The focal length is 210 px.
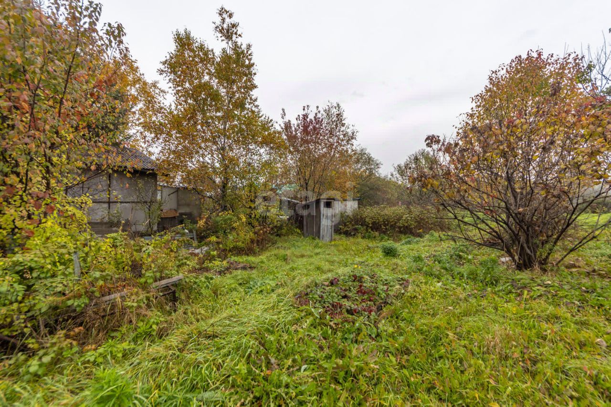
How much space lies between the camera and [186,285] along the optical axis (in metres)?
2.91

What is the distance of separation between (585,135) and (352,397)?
4.05 metres

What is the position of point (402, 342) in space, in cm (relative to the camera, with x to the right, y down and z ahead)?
(96, 137, 205)

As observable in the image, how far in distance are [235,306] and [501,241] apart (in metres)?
4.50

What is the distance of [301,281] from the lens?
3365mm

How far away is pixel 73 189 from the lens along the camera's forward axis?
471cm

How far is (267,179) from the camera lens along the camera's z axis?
7.45 meters

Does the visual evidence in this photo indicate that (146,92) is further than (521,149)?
Yes

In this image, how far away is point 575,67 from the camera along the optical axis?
20.5 ft

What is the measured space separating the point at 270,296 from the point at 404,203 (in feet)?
36.2

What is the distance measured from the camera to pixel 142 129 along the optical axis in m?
7.05

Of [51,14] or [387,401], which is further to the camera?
[51,14]

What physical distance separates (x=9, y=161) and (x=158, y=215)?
6411 millimetres

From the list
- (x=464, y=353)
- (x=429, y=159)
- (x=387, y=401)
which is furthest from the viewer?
(x=429, y=159)

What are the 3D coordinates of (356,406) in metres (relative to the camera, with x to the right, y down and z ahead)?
(0.37, 1.48, 1.51)

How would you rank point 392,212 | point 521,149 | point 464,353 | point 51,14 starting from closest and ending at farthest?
point 464,353 → point 51,14 → point 521,149 → point 392,212

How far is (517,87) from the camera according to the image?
6.69m

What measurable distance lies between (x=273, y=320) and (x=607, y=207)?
6.52 metres

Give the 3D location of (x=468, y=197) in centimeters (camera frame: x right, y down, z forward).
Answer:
(283, -11, 360)

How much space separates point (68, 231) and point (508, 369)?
4.55 meters

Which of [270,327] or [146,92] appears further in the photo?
[146,92]

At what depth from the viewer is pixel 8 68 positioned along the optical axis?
1.79 metres

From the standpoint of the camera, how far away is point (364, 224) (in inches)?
361
